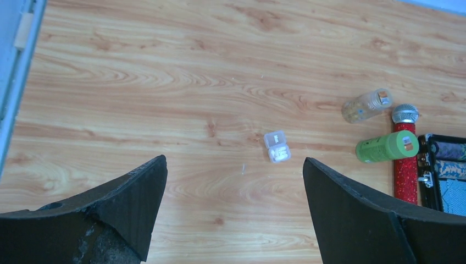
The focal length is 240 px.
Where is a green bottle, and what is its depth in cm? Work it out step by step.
Position in the image: (395, 146)
Endpoints: (385, 135), (389, 160)
Span in pixels = √((389 − 385)² + (160 − 135)²) = 25 px
Real span ≈ 4.8 cm
Depth = focal length × real span ÷ span in pixels = 240 × 4.8 ÷ 25 = 46.1 cm
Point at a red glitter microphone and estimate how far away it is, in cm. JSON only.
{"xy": [405, 114], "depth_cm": 52.1}
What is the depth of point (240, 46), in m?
0.51
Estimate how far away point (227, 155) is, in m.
0.45
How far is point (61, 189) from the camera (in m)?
0.38
